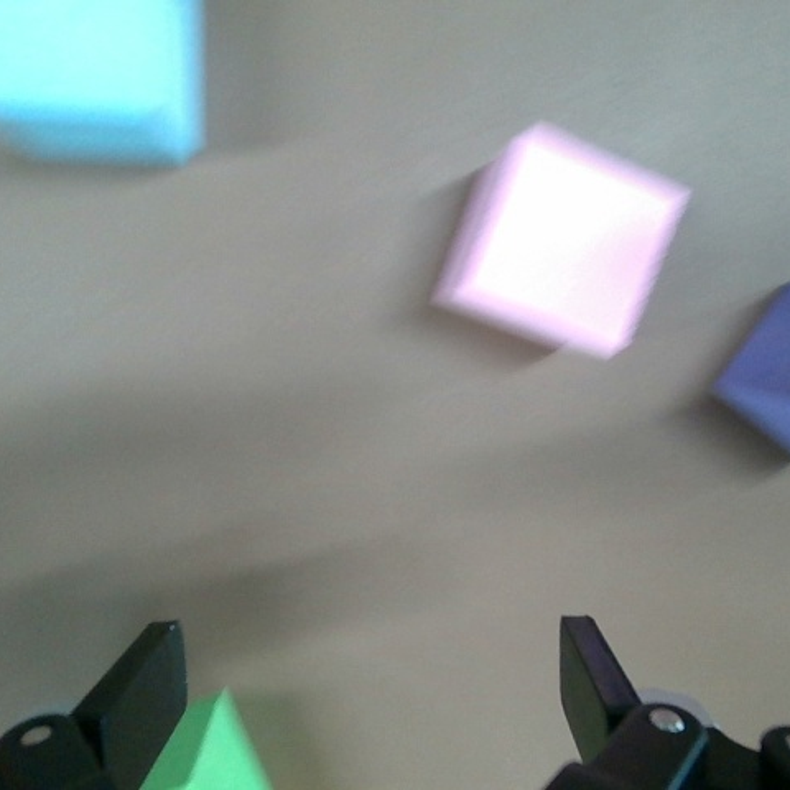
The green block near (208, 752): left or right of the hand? Left.
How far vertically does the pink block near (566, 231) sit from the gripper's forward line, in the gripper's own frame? 0.110 meters up.
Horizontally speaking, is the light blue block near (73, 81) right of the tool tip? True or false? False.
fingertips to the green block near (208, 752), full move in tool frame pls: 0.072 meters left, 0.093 meters down and 0.081 meters forward.
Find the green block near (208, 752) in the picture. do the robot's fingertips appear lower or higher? Higher.
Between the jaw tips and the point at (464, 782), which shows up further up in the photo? The jaw tips.
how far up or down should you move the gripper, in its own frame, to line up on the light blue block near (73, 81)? 0.153 meters up.
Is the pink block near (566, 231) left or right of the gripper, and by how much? 0.064 meters right.
